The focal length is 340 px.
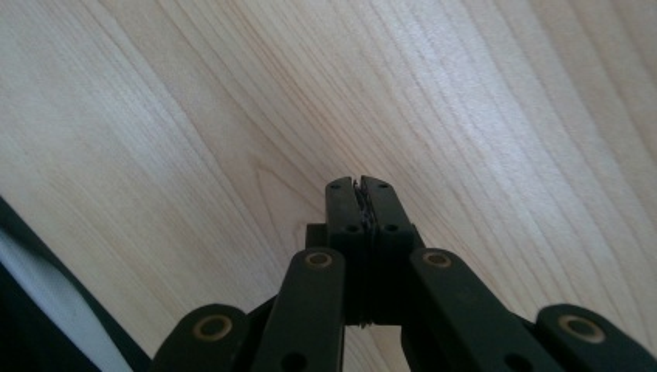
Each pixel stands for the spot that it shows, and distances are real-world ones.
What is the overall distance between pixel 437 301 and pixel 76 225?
15.3 cm

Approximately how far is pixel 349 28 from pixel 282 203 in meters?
0.070

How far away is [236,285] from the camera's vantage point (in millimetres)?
145

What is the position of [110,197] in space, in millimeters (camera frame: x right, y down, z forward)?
(-91, 5, 140)

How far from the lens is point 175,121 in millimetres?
130

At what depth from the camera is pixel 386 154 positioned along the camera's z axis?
127mm

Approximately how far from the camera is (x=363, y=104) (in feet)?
0.406

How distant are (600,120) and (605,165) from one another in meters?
0.017

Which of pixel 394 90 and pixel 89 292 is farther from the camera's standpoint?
pixel 89 292

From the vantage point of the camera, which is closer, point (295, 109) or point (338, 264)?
point (338, 264)

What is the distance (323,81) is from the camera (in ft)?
0.403

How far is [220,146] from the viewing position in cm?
13.1

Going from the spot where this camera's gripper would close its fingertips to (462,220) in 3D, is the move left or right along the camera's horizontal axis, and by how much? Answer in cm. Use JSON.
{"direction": "right", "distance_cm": 4.4}

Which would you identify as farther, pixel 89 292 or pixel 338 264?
pixel 89 292

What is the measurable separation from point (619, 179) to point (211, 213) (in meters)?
0.157

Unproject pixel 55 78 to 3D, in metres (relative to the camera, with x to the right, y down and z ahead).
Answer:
(-0.106, -0.042, 0.129)

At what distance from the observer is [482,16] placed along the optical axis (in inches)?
4.48

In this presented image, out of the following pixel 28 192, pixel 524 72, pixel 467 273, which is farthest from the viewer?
pixel 28 192

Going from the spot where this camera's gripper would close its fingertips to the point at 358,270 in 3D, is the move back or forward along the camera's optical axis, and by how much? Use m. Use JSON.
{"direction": "back", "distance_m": 0.032}

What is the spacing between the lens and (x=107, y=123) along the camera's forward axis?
0.433 ft

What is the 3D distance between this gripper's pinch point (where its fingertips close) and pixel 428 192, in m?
0.035

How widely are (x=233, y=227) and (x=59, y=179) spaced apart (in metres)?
0.075

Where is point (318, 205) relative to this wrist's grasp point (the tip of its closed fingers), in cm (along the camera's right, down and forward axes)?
(-1.3, 0.1, 2.2)

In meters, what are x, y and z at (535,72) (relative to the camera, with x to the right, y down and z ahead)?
(0.072, -0.040, 0.117)

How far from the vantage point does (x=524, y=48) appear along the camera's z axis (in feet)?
0.379

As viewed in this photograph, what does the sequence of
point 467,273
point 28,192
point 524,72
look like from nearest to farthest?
point 467,273 → point 524,72 → point 28,192

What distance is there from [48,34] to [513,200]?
187mm
